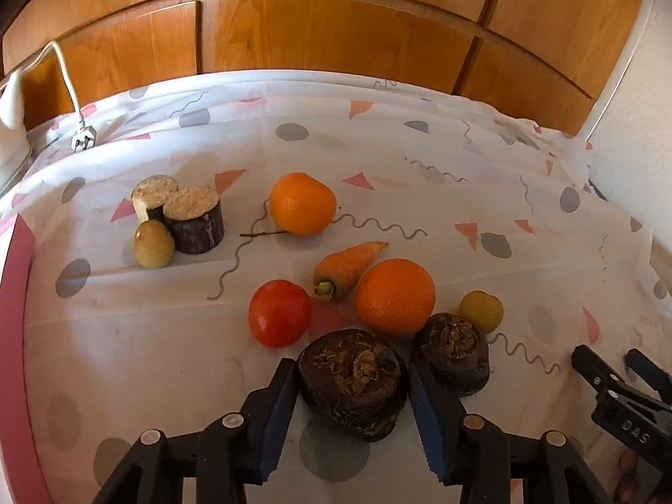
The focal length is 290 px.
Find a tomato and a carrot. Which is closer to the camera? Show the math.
Tomato: pixel (279, 313), depth ≈ 11.7 cm
Carrot: pixel (347, 263), depth ≈ 14.6 cm
Compare the depths: 11.7 < 14.6
Answer: tomato
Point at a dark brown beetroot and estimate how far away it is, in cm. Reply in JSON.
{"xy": [354, 388], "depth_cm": 10.0}
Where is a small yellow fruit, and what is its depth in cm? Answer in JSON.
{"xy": [481, 310], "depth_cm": 14.3}
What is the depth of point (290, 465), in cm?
9.9
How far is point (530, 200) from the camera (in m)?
0.255
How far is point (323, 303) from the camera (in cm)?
14.6
